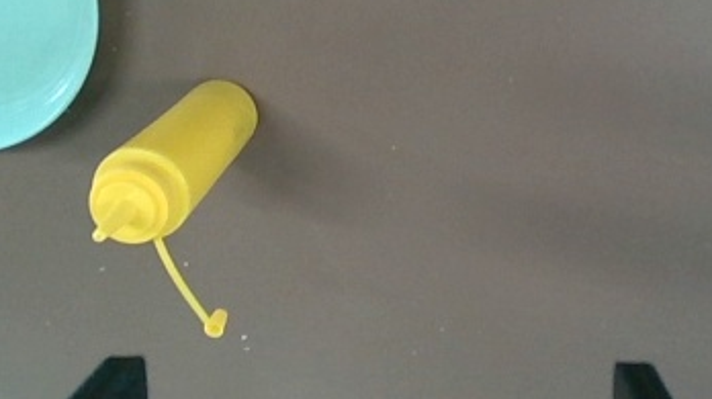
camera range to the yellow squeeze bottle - 14 in.
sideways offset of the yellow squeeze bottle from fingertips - 5 in to the left.
